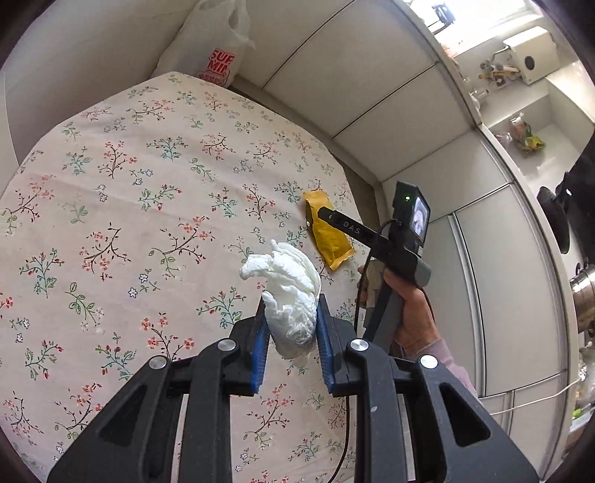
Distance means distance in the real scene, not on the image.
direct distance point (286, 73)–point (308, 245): 0.786 m
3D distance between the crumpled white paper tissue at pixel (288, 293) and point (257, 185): 0.256 m
